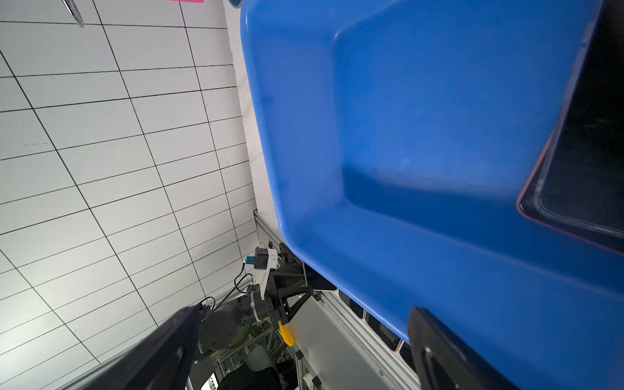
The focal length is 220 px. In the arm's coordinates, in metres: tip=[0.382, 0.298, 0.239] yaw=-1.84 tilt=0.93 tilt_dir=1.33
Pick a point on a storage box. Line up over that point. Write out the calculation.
Storage box: pixel (422, 118)
Where the gripper would land: (488, 186)
Error right in the image ~ -0.077 m
Error up in the image ~ 0.047 m
Image right, in the arm's axes = (cos(yaw), sin(yaw)) = (cos(-1.84), sin(-1.84)) = (-0.266, -0.964)
Image up, in the arm's axes = (-sin(yaw), cos(yaw)) = (0.964, -0.266)
Move = error right * image right + error up * image up = -0.077 * (-0.266, -0.964) + 0.047 * (0.964, -0.266) = (0.066, 0.062) m
Goal = tip + move = (0.382, 0.298) + (0.066, 0.062) = (0.448, 0.360) m
Distance to move = sqrt(0.066**2 + 0.062**2) = 0.091 m
Already lined up (within 0.02 m)? 0.091 >= 0.02, so no
